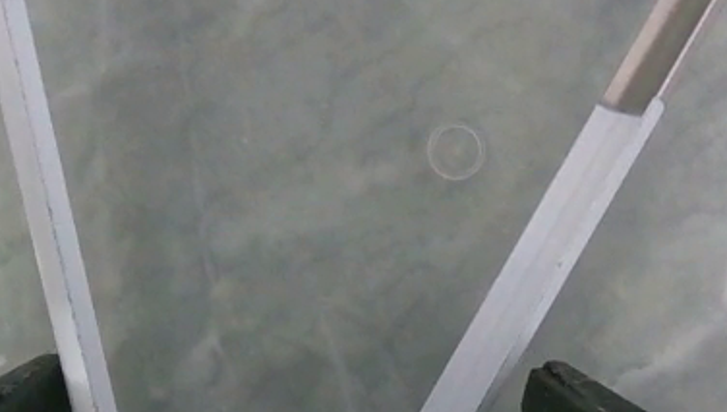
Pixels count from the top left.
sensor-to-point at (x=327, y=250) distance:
6.3 inches
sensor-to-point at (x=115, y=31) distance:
6.2 inches
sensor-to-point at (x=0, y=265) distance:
6.1 inches
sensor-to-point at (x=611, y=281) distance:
6.5 inches
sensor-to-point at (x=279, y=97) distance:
6.3 inches
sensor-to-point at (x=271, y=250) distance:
6.3 inches
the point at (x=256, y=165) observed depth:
6.3 inches
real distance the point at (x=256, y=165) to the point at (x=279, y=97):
0.5 inches
